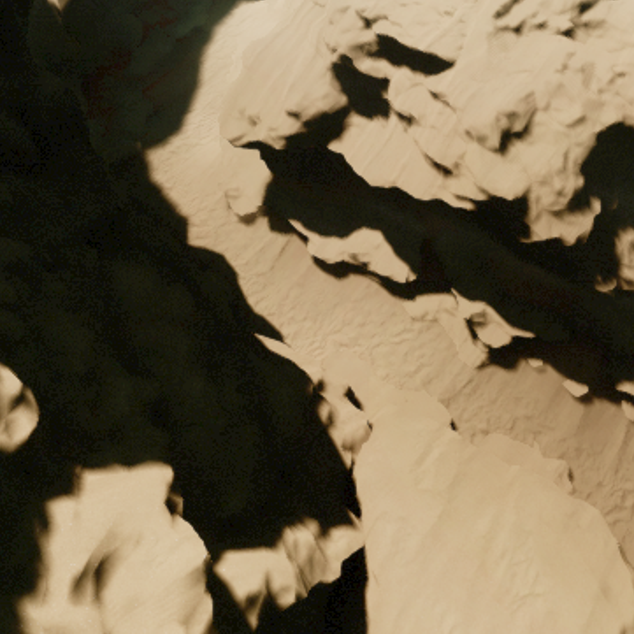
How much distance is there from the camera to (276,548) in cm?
1053

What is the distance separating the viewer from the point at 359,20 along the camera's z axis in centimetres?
1720

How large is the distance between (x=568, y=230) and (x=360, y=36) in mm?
8957

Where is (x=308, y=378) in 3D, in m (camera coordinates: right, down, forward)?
(-0.15, 1.42, 14.02)

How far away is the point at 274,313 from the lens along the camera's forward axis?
18976 mm

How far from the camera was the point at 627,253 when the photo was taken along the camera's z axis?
52.7ft

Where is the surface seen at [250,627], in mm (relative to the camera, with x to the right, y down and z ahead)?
(-969, 4708, 9343)

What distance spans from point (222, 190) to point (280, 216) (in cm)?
260

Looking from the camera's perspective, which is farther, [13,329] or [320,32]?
[320,32]

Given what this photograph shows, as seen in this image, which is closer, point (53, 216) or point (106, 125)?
point (53, 216)

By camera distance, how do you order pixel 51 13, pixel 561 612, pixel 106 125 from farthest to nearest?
pixel 106 125, pixel 51 13, pixel 561 612

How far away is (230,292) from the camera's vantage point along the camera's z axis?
19359 millimetres

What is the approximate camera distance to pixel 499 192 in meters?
15.2

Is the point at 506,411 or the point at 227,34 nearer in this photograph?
the point at 506,411

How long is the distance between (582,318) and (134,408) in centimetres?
1309

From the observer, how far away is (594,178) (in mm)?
15811

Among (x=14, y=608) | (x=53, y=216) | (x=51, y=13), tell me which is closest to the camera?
(x=14, y=608)

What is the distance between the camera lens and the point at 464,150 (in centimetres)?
1577

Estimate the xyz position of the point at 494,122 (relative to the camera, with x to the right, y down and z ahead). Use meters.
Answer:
(5.17, -5.69, 15.41)

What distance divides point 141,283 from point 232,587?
6.68 meters

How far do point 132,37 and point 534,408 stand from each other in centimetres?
2384

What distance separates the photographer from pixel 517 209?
15.4 meters

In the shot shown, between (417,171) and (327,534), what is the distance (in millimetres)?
10465
